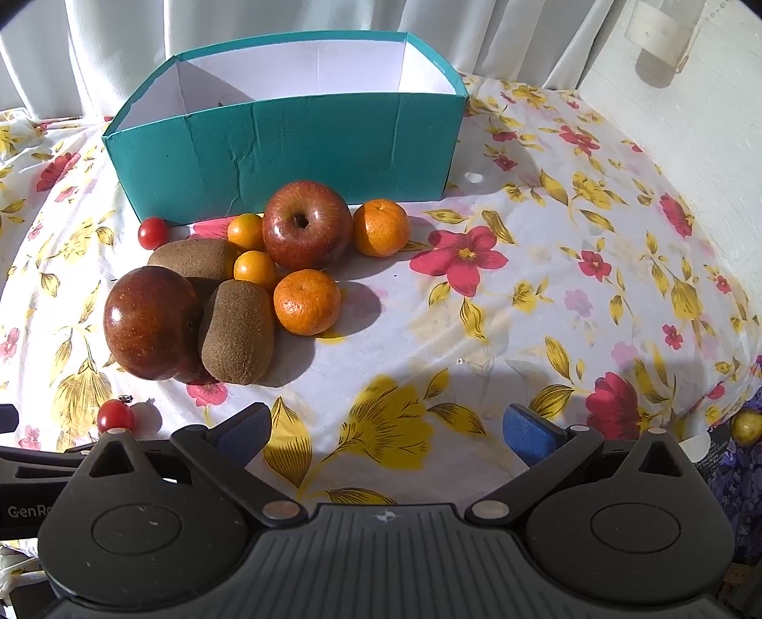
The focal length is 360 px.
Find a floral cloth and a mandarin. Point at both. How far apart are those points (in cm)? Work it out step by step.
Floral cloth: pixel (562, 284), depth ≈ 28.2 cm
Mandarin: pixel (305, 299), depth ≈ 21.1 cm
Gap across the image ≈ 20.3 cm
Depth gap = 28.2 - 21.1 = 7.1 cm
Total distance = sqrt(gap across the image^2 + depth gap^2) = sqrt(20.3^2 + 7.1^2) = 21.5 cm
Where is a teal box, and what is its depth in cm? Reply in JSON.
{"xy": [361, 112], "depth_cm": 22.1}
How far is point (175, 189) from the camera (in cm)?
23.8
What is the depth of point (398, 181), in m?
0.29
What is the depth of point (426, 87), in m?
0.32
